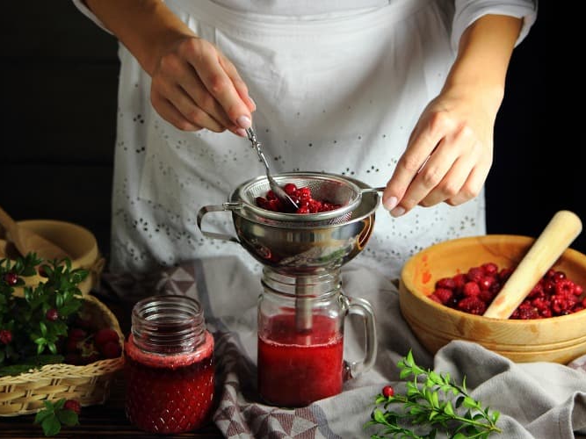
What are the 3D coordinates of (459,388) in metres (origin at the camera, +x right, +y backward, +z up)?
(0.22, -1.15, -0.22)

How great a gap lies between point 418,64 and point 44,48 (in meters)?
1.07

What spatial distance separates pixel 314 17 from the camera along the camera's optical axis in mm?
1409

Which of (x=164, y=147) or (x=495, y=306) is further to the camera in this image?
(x=164, y=147)

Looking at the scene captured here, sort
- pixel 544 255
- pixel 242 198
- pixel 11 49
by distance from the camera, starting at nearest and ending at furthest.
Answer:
pixel 242 198
pixel 544 255
pixel 11 49

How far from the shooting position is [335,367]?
3.98ft

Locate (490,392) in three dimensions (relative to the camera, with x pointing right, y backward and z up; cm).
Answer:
(26, -116, -23)

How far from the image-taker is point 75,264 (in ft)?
4.76

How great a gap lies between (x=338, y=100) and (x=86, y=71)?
3.09ft

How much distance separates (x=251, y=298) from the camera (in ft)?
4.85

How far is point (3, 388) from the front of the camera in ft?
3.79

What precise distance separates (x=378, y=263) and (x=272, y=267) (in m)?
0.54

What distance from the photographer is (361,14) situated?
1430 millimetres

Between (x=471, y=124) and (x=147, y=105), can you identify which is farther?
(x=147, y=105)

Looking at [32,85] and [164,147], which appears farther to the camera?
[32,85]

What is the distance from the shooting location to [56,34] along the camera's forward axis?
2.14 metres

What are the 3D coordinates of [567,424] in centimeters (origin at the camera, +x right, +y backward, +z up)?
(34, -109, -26)

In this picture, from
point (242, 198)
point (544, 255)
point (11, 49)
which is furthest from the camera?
point (11, 49)

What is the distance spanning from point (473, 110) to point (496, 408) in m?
0.41

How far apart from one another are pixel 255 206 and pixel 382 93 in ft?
1.58

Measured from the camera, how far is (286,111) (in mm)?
1478

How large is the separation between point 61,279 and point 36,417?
0.67 ft

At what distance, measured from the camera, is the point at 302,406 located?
121 cm
